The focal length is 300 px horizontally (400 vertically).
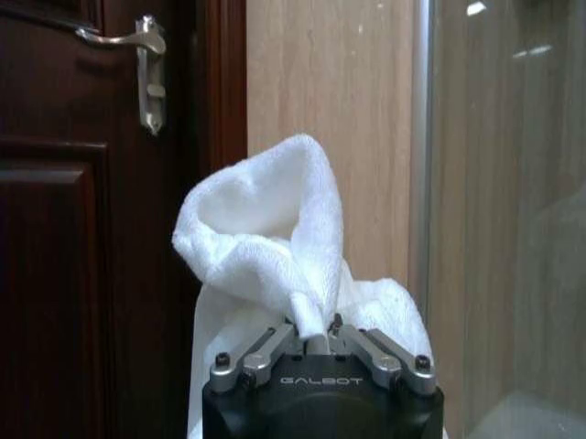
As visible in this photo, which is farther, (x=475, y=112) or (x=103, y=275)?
(x=475, y=112)

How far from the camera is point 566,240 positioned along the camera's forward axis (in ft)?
1.886

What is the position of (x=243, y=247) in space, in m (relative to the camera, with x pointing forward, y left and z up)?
(0.213, 0.036, -0.014)

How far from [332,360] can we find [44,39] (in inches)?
21.33

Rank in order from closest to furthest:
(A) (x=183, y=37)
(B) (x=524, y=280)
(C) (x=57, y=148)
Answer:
(C) (x=57, y=148)
(A) (x=183, y=37)
(B) (x=524, y=280)

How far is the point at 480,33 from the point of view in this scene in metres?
0.699

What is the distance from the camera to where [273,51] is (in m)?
0.545

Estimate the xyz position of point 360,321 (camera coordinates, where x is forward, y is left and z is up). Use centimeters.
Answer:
(21.1, -4.6, -5.3)

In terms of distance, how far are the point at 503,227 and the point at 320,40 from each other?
1.639 ft

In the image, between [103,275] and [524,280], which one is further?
[524,280]

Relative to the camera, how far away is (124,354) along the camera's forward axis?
0.517 metres

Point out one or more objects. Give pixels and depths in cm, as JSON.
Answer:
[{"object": "white towel", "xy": [275, 241], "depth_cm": 21.3}, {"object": "silver lever handle", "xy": [150, 39], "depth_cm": 50.6}]

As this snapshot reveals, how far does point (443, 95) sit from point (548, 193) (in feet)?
0.957

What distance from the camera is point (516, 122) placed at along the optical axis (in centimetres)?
64.0

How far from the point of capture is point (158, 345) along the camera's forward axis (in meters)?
0.545

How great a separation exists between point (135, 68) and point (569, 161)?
801mm

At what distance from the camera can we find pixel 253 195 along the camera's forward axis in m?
0.244

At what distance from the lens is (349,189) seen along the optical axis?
668 mm
